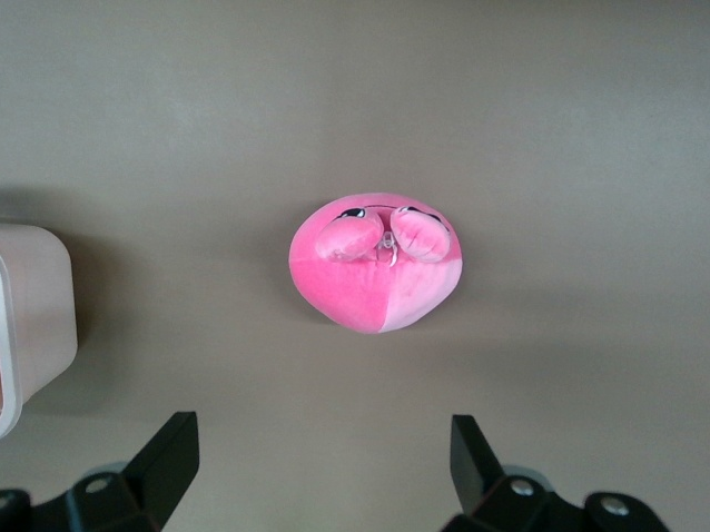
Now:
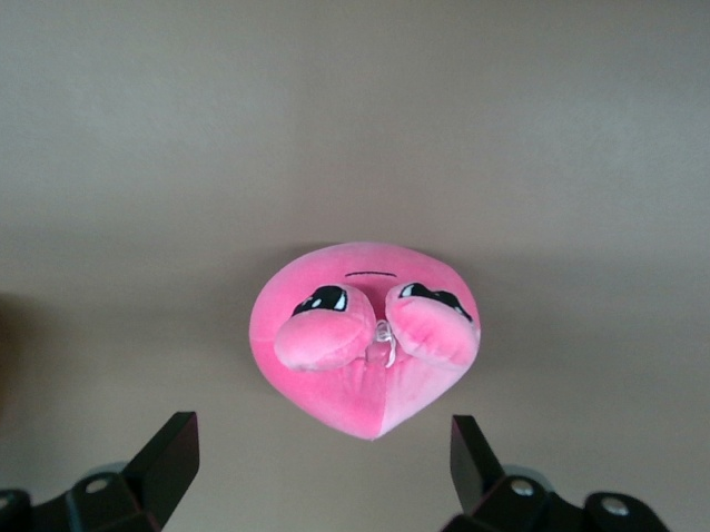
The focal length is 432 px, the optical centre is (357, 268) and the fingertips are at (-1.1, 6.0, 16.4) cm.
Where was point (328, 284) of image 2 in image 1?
[351, 208]
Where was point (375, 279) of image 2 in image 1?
[383, 210]
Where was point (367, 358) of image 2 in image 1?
[377, 260]
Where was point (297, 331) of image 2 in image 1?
[333, 228]
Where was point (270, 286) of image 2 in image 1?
[306, 223]
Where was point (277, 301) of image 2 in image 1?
[312, 229]
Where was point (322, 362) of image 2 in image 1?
[348, 247]
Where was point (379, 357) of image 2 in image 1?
[385, 259]
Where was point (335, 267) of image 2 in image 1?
[355, 203]
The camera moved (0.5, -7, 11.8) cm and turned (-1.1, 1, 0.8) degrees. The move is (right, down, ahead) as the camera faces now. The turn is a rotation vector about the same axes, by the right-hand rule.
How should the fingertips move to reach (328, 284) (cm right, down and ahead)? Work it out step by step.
In image 1: (351, 208)
Lens distortion: small
Without the rotation = (351, 208) rotated by (1.1, -1, -0.8) degrees = (343, 200)
Parallax in y = 200 − 284 = -84 px
Pixels from centre = 200 − 268 = -68 px
Depth = (focal length × move down − pixels from centre × move ahead) / parallax = (432 × (-7) − (-68) × 11.8) / (-84) = (-3024 − (-802.4)) / (-84) = -2221.6 / (-84) = 26.4 cm
Right of the camera = (x − centre x) × depth / focal length = (328 − 357) × 26.4 / 432 = -1.8 cm
Down from the camera = (y − centre y) × depth / focal length = (284 − 268) × 26.4 / 432 = 1.0 cm
From the fingertips = (right, down, depth) − fingertips = (-1.8, 1.0, 26.4) − (-1.1, 6.0, 16.4) = (-0.7, -5.0, 10.0) cm
Between the fingers? no
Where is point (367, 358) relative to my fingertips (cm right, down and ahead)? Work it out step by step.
In image 1: (377, 260)
Lens distortion: small
Without the rotation = (377, 260) rotated by (1.1, -1, -0.8) degrees = (369, 251)
Parallax in y = 251 − 358 = -107 px
Pixels from centre = 251 − 268 = -17 px
Depth = (focal length × move down − pixels from centre × move ahead) / parallax = (432 × (-7) − (-17) × 11.8) / (-107) = (-3024 − (-200.6)) / (-107) = -2823.4 / (-107) = 26.4 cm
Right of the camera = (x − centre x) × depth / focal length = (367 − 357) × 26.4 / 432 = 0.6 cm
Down from the camera = (y − centre y) × depth / focal length = (358 − 268) × 26.4 / 432 = 5.5 cm
From the fingertips = (right, down, depth) − fingertips = (0.6, 5.5, 26.4) − (-1.1, 6.0, 16.4) = (1.7, -0.5, 10.0) cm
Between the fingers? no
